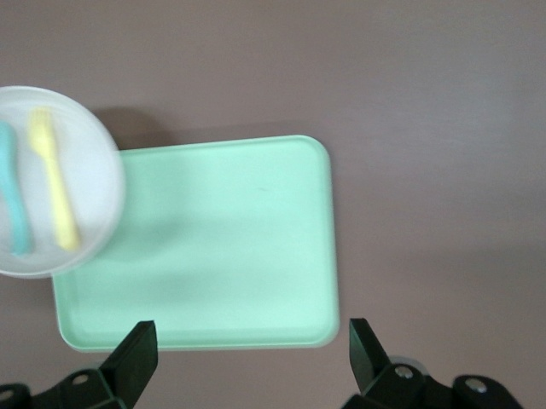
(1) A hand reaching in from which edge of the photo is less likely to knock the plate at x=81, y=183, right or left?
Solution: right
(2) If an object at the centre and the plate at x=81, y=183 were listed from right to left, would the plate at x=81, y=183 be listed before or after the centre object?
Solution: after
